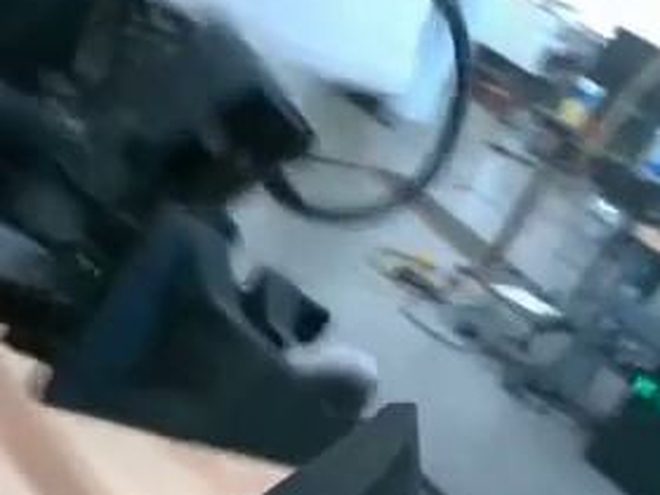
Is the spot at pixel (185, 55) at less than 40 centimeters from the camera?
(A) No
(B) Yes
B
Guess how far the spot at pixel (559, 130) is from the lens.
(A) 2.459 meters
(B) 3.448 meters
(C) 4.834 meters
B
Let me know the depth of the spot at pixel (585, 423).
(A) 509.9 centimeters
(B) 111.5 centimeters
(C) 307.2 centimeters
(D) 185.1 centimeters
C
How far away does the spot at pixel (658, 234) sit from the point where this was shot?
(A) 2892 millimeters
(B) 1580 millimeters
A
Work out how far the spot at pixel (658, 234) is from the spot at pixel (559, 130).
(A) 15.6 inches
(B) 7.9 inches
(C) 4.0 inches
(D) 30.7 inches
D
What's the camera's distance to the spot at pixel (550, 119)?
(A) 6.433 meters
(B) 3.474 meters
B
